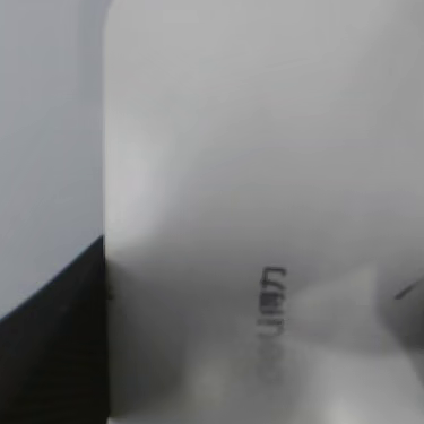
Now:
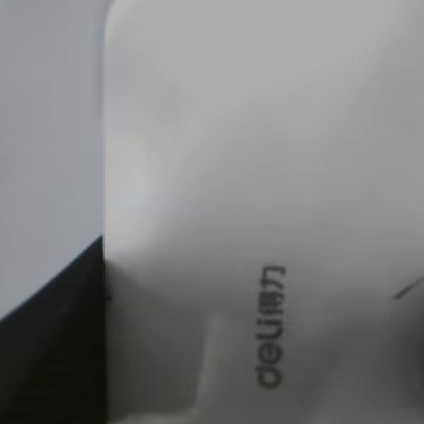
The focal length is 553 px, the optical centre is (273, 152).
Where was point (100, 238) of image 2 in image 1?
on the gripper
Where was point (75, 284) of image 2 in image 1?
on the gripper
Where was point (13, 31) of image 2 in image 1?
out of view
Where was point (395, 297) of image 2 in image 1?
moved
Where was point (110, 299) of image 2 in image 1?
on the gripper
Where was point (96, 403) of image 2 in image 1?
on the gripper
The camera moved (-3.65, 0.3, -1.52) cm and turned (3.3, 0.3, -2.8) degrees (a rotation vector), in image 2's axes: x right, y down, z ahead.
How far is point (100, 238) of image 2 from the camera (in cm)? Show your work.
Match in image 1: it moves with the camera, so can't triangulate
Depth by eye ≈ 11.2 cm
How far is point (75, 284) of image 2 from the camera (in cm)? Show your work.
Match in image 1: it moves with the camera, so can't triangulate
Depth by eye ≈ 9.4 cm
